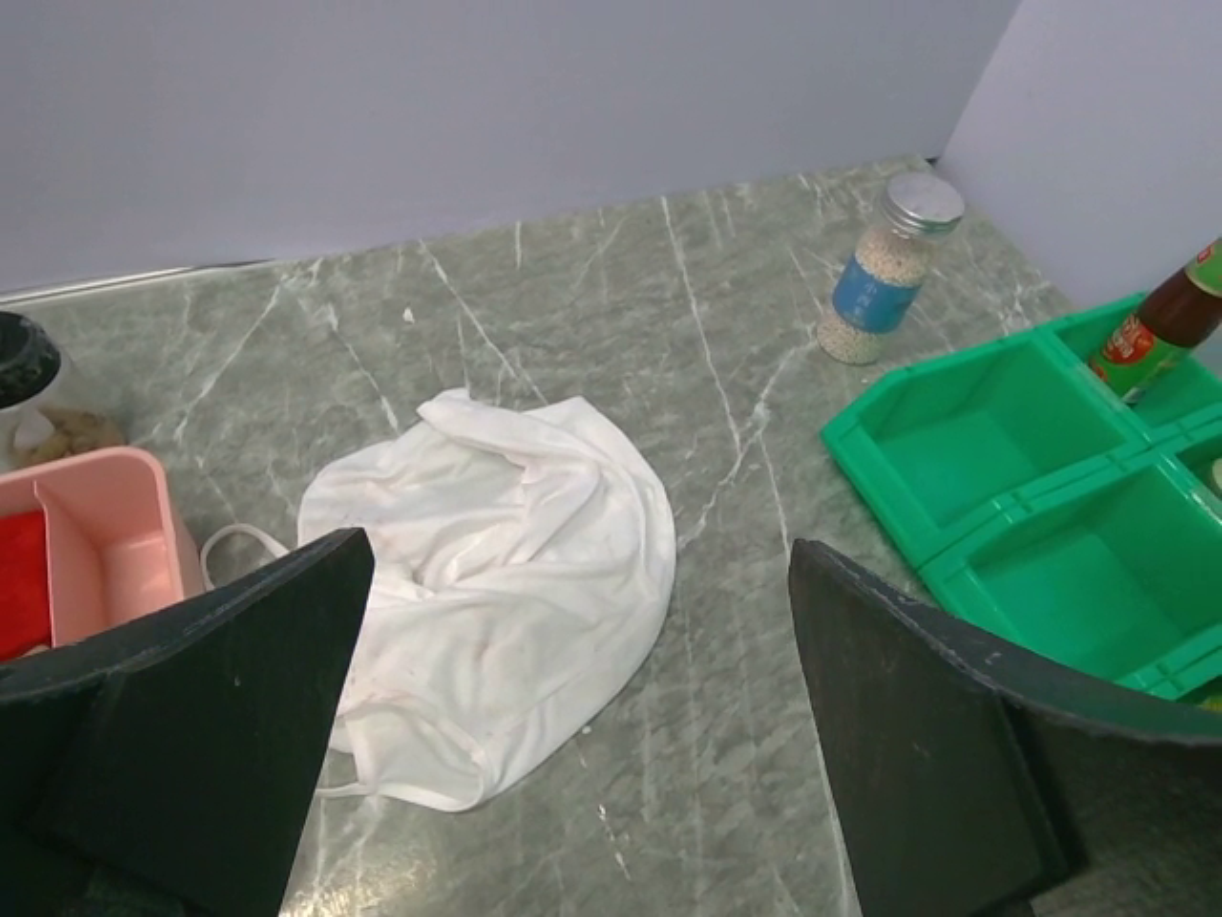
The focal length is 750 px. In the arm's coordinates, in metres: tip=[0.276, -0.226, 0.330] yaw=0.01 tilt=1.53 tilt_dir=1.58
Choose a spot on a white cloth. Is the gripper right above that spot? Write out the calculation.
White cloth: pixel (520, 530)
Going straight down, the gripper lands at: (519, 848)
Offset right in the picture ~ -0.016 m
Offset up in the picture ~ 0.176 m
Picture right, in the arm's axes = (cos(yaw), sin(yaw)) = (cos(0.01), sin(0.01)) = (1.000, 0.010)
Picture up, in the arm's axes = (-sin(yaw), cos(yaw)) = (-0.010, 1.000)
Move = offset right * picture right + offset up * picture up = -0.016 * (1.000, 0.010) + 0.176 * (-0.010, 1.000) = (-0.018, 0.176) m
Goal = tip + move = (0.276, -0.226) + (-0.018, 0.176) = (0.258, -0.050) m
Length of the move = sqrt((-0.018)**2 + 0.176**2) = 0.177 m
Lined up (within 0.02 m)? 0.177 >= 0.02, so no
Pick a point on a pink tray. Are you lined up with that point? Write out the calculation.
Pink tray: pixel (121, 549)
Going straight down, the gripper lands at: (519, 848)
Offset right in the picture ~ -0.262 m
Offset up in the picture ~ 0.156 m
Picture right, in the arm's axes = (cos(yaw), sin(yaw)) = (cos(0.01), sin(0.01)) = (1.000, 0.010)
Picture up, in the arm's axes = (-sin(yaw), cos(yaw)) = (-0.010, 1.000)
Move = offset right * picture right + offset up * picture up = -0.262 * (1.000, 0.010) + 0.156 * (-0.010, 1.000) = (-0.264, 0.153) m
Goal = tip + move = (0.276, -0.226) + (-0.264, 0.153) = (0.012, -0.073) m
Length of the move = sqrt((-0.264)**2 + 0.153**2) = 0.305 m
Lined up (within 0.02 m)? 0.305 >= 0.02, so no
